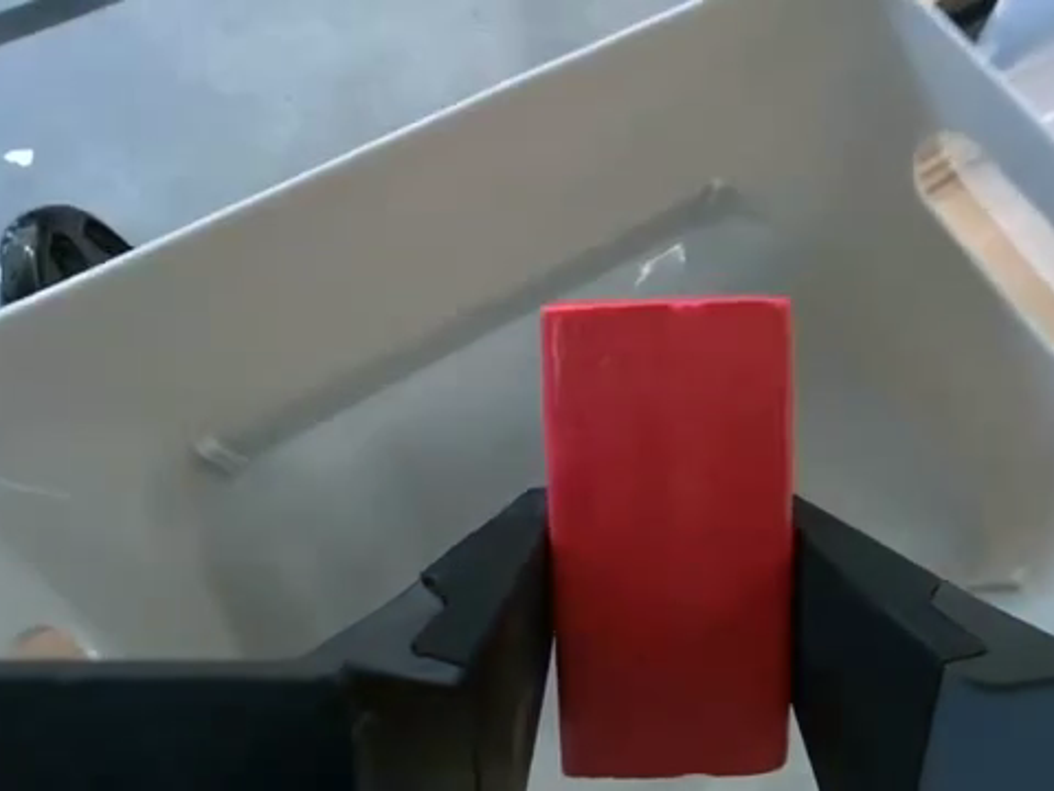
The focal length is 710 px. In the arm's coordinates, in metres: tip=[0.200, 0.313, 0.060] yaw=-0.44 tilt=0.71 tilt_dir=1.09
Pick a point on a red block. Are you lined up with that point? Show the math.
Red block: pixel (666, 506)
Going straight down, the gripper lands at: (667, 525)
Gap right in the picture: about -0.003 m
Gap up in the picture: about -0.003 m
Picture right, in the arm's axes = (cos(yaw), sin(yaw)) = (cos(-0.44), sin(-0.44)) = (0.905, -0.426)
Picture up, in the arm's axes = (-sin(yaw), cos(yaw)) = (0.426, 0.905)
Move = gap right * picture right + gap up * picture up = -0.003 * (0.905, -0.426) + (-0.003) * (0.426, 0.905) = (-0.004, -0.001) m
New position = tip + move = (0.200, 0.313) + (-0.004, -0.001) = (0.196, 0.312) m
Distance to move = sqrt((-0.004)^2 + (-0.001)^2) = 0.004 m
Lined up (within 0.02 m)? 0.004 < 0.02, so yes
